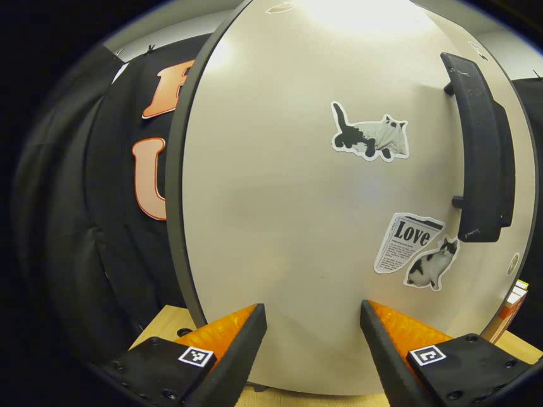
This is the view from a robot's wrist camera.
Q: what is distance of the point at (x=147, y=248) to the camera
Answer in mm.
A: 637 millimeters
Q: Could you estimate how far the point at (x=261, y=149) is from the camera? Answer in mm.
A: 137 millimeters
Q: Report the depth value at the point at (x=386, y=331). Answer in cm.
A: 7.9 centimeters
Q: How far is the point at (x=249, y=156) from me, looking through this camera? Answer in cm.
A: 13.9 centimeters
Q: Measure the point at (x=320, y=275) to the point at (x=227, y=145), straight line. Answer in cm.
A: 12.9 centimeters
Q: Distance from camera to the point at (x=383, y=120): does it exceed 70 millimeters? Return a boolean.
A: True
